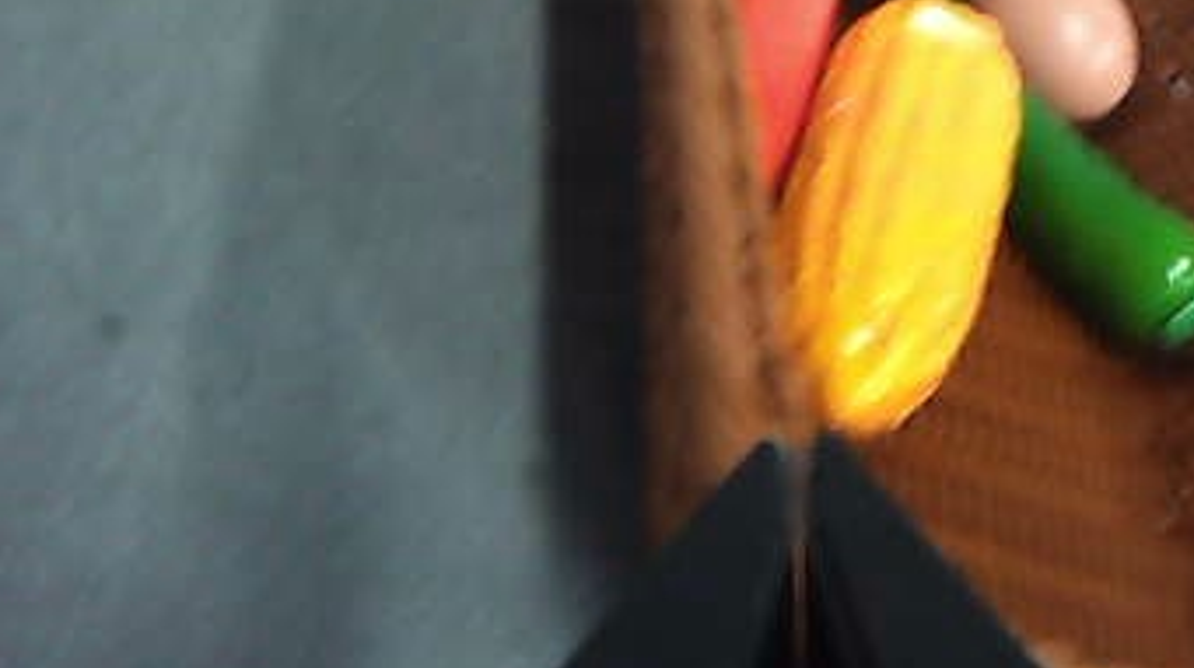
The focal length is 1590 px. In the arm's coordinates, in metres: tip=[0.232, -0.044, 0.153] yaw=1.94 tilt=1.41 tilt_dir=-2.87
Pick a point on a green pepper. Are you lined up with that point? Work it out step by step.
Green pepper: pixel (1111, 239)
Where the gripper would land if lowered vertically: below the picture
Offset right in the picture ~ 0.136 m
Offset up in the picture ~ 0.223 m
Picture right, in the arm's axes = (cos(yaw), sin(yaw)) = (cos(1.94), sin(1.94)) = (-0.361, 0.933)
Picture up, in the arm's axes = (-sin(yaw), cos(yaw)) = (-0.933, -0.361)
Move = offset right * picture right + offset up * picture up = 0.136 * (-0.361, 0.933) + 0.223 * (-0.933, -0.361) = (-0.257, 0.046) m
New position = tip + move = (0.232, -0.044) + (-0.257, 0.046) = (-0.025, 0.002) m
Length of the move = sqrt((-0.257)**2 + 0.046**2) = 0.261 m
Lined up (within 0.02 m)? 0.261 >= 0.02, so no
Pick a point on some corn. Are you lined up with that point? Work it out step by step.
Corn: pixel (894, 201)
Where the gripper would land if lowered vertically: below the picture
Offset right in the picture ~ 0.059 m
Offset up in the picture ~ 0.161 m
Picture right, in the arm's axes = (cos(yaw), sin(yaw)) = (cos(1.94), sin(1.94)) = (-0.361, 0.933)
Picture up, in the arm's axes = (-sin(yaw), cos(yaw)) = (-0.933, -0.361)
Move = offset right * picture right + offset up * picture up = 0.059 * (-0.361, 0.933) + 0.161 * (-0.933, -0.361) = (-0.172, -0.003) m
New position = tip + move = (0.232, -0.044) + (-0.172, -0.003) = (0.060, -0.047) m
Length of the move = sqrt((-0.172)**2 + (-0.003)**2) = 0.172 m
Lined up (within 0.02 m)? 0.172 >= 0.02, so no
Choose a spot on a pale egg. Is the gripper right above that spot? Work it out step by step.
Pale egg: pixel (1059, 22)
Where the gripper would land if lowered vertically: below the picture
Offset right in the picture ~ 0.126 m
Offset up in the picture ~ 0.305 m
Picture right, in the arm's axes = (cos(yaw), sin(yaw)) = (cos(1.94), sin(1.94)) = (-0.361, 0.933)
Picture up, in the arm's axes = (-sin(yaw), cos(yaw)) = (-0.933, -0.361)
Move = offset right * picture right + offset up * picture up = 0.126 * (-0.361, 0.933) + 0.305 * (-0.933, -0.361) = (-0.330, 0.007) m
New position = tip + move = (0.232, -0.044) + (-0.330, 0.007) = (-0.098, -0.037) m
Length of the move = sqrt((-0.330)**2 + 0.007**2) = 0.330 m
Lined up (within 0.02 m)? 0.330 >= 0.02, so no
